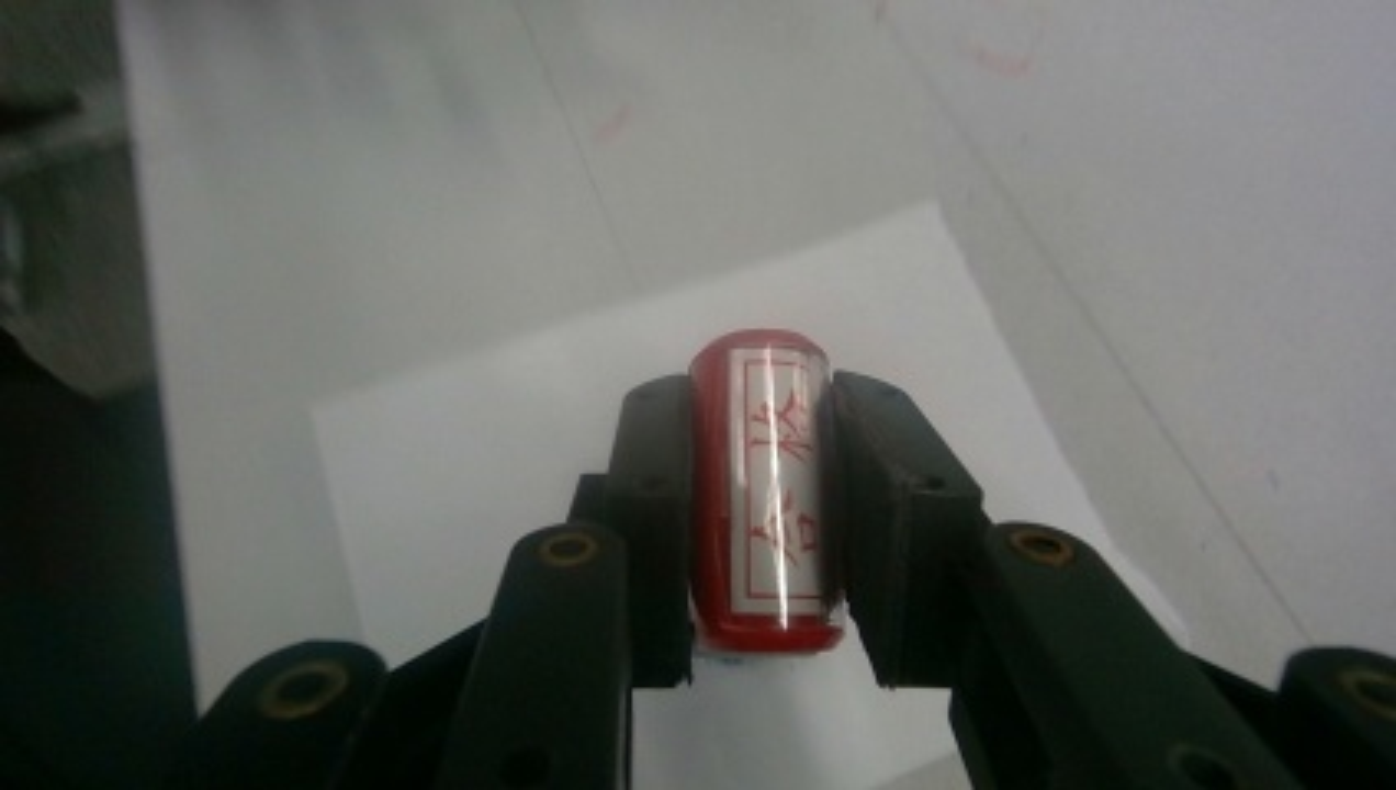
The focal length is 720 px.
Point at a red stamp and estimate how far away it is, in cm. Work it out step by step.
Pixel: (762, 492)
Edges: (764, 330), (769, 652)
Size in pixels = sqrt((769 - 764)^2 + (652 - 330)^2) = 322 px
Physical size ≈ 4.1 cm
Distance from the camera = focal length * physical size / size in pixels = 720 * 4.1 / 322 = 9.2 cm
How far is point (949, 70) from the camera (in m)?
0.188
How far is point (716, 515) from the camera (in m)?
0.088
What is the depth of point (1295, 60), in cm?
18.6
